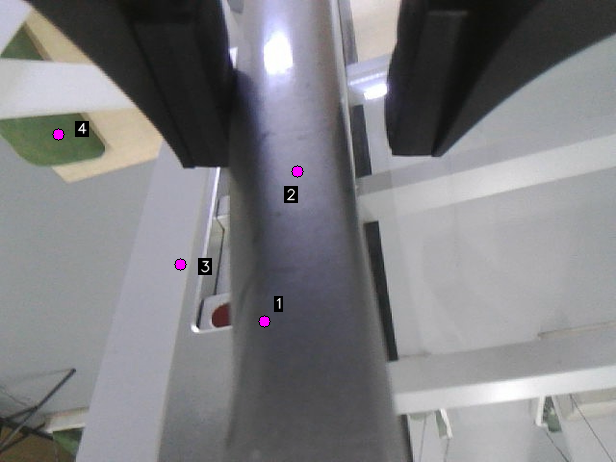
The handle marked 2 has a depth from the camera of 91 mm.
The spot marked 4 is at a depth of 1214 mm.
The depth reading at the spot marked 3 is 253 mm.
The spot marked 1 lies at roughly 74 mm from the camera.
